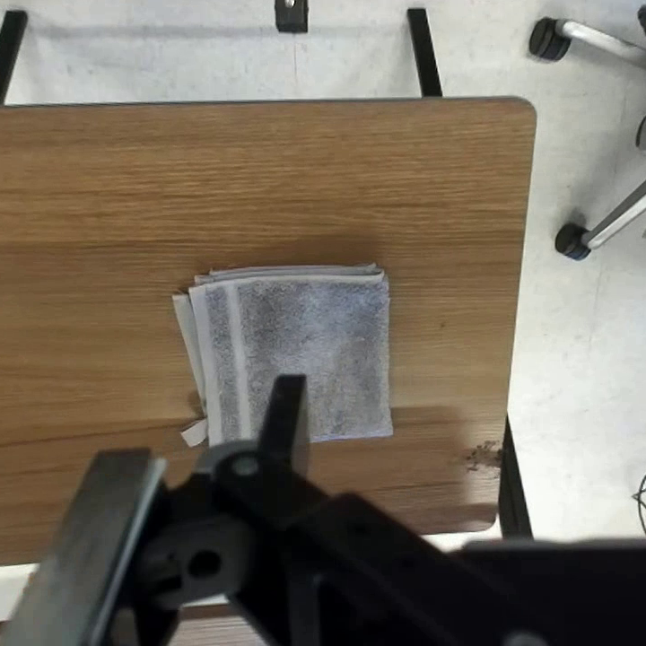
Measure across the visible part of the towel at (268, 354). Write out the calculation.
True span ~ 17.7 cm
Edge pixels: (190, 356), (389, 351)
Span in the image = sqrt((389 - 190)**2 + (356 - 351)**2) = 199 px
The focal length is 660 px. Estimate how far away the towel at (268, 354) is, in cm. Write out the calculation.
Distance from the camera = focal length * true span / span in the image = 660 * 17.7 / 199 = 58.7 cm
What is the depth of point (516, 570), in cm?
9.0
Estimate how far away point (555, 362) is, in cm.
139.7
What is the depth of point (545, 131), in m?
1.20
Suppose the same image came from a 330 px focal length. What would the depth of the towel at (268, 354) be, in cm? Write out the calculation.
Distance from the camera = focal length * true span / span in the image = 330 * 17.7 / 199 = 29.4 cm
